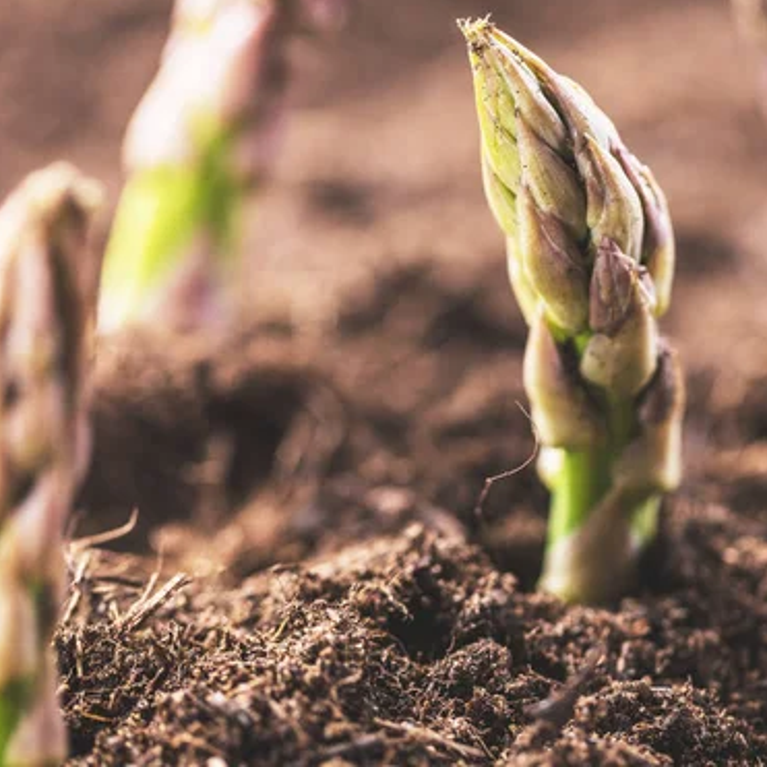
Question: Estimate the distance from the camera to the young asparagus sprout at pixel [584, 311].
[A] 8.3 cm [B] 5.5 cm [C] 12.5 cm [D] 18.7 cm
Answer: D

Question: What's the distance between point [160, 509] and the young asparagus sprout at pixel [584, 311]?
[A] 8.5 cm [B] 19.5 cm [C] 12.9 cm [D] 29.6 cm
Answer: A

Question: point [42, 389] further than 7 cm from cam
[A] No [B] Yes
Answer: B

